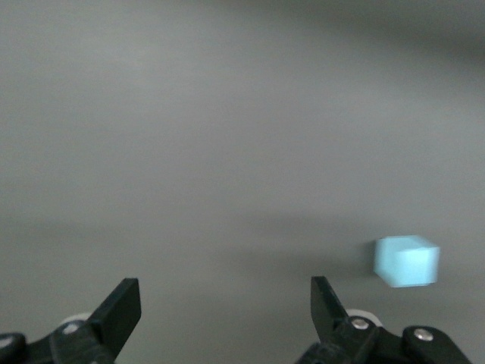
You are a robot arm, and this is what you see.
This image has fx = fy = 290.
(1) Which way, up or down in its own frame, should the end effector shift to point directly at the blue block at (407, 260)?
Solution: down
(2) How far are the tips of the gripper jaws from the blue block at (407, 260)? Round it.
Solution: ~42 cm
